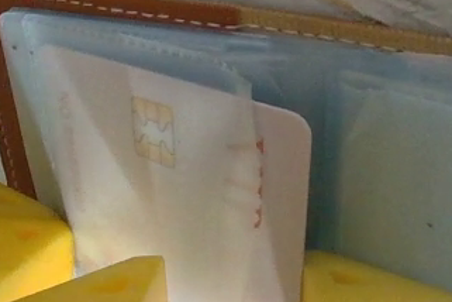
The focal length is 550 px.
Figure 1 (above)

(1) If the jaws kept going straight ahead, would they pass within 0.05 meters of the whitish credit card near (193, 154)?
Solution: yes
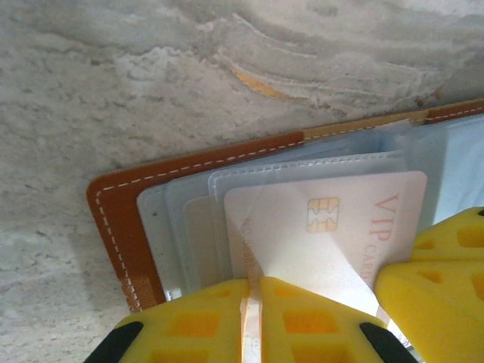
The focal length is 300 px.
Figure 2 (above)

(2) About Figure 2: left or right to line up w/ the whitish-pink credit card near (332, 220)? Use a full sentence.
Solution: Relative to the end effector, the whitish-pink credit card near (332, 220) falls on the right.
